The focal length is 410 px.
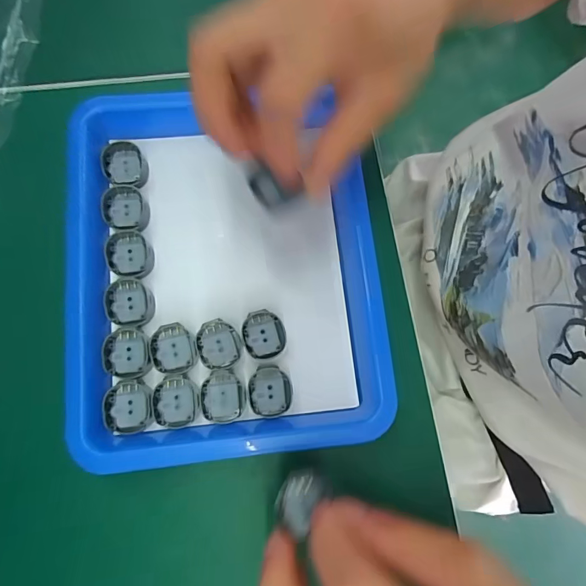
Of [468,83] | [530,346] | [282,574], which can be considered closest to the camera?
[282,574]

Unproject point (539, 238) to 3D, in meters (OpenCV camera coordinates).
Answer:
(0.148, -0.033, 0.245)

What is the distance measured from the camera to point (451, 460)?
328 mm

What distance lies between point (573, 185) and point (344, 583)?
227 mm

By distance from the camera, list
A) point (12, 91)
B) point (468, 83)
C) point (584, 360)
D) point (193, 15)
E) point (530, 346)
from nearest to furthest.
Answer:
point (584, 360)
point (530, 346)
point (12, 91)
point (468, 83)
point (193, 15)

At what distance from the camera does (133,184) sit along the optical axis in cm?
25.6

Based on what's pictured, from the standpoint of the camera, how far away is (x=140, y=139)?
0.272 metres

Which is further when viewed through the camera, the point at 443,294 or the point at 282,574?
the point at 443,294

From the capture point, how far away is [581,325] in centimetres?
20.3

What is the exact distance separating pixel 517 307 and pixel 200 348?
18.8 cm

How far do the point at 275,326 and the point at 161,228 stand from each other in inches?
3.75

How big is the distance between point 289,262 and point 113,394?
12.5 centimetres

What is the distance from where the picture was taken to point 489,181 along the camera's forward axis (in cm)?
30.2

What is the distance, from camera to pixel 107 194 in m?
0.251

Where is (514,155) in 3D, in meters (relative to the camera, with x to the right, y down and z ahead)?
(0.150, -0.093, 0.277)

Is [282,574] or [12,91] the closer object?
[282,574]

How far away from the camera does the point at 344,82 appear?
176 millimetres

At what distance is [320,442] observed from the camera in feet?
0.714

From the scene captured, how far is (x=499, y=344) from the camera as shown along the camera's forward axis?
0.244 m

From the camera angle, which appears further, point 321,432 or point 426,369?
point 426,369

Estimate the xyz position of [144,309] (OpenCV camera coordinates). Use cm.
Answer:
(-8.7, 1.0, 24.1)

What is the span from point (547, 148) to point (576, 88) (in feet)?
0.109

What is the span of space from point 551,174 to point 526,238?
3.9 centimetres
